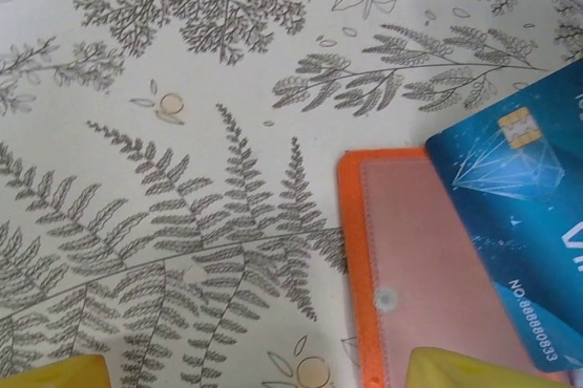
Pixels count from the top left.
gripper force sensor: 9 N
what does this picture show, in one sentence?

a blue chip card lying partly over a flat orange-edged item on a surface printed with fern and leaf drawings, with yellow gripper tips at the bottom.

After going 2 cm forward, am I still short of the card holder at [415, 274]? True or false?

true

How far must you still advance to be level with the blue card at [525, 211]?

4.7 cm

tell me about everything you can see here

there's a pale surface covered in drawings of ferns, leafy sprigs and little round shapes. on the right, a blue card with a chip overlaps a flat orange-edged item with a pinkish, see-through-looking front. two yellow gripper tips poke in along the bottom edge.

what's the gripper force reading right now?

9 N

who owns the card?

can't tell from the photo

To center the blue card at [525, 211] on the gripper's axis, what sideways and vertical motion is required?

8.5 cm to the right, then 1.9 cm up

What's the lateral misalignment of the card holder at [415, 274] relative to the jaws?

5.4 cm to the right

